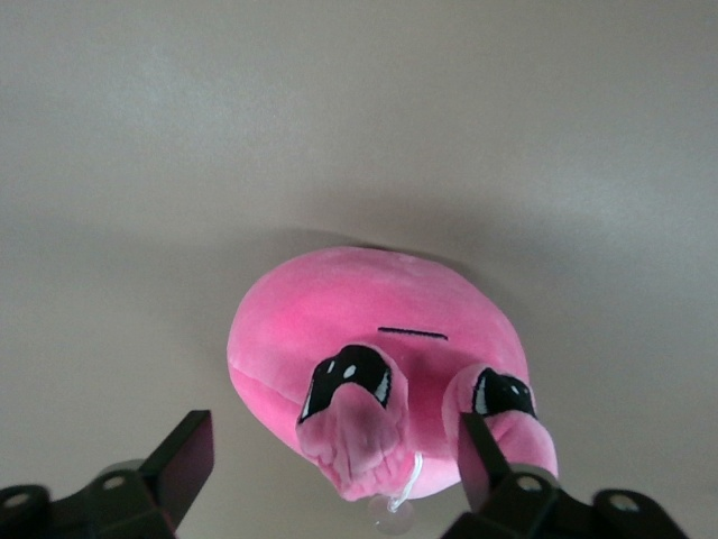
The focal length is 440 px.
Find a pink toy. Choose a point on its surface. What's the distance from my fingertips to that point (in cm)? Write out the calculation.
Where the fingertips would meet: at (335, 438), depth ≈ 16.4 cm
Pink toy: at (360, 348), depth ≈ 19.3 cm
Forward = object depth - fingertip depth = 19.3 - 16.4 = 2.9 cm
Right of the fingertips ≈ 1.0 cm
Down from the fingertips ≈ -2.9 cm
Distance = √(forward² + right² + down²) = √(2.9² + 1.0² + (-2.9)²) = 4.2 cm
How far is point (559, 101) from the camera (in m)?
0.31
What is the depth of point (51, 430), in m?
0.36
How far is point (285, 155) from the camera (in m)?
0.31
